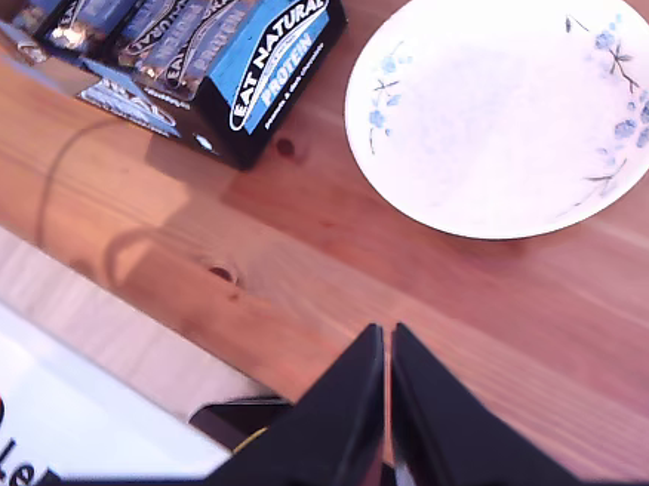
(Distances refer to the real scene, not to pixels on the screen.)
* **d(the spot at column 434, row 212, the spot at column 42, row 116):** 32.8cm.
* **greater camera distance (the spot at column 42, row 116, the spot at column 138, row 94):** The spot at column 42, row 116.
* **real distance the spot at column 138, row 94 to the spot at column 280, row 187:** 10.6cm.
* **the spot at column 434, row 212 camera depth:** 39.8cm.
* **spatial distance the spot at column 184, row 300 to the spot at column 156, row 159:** 11.4cm.
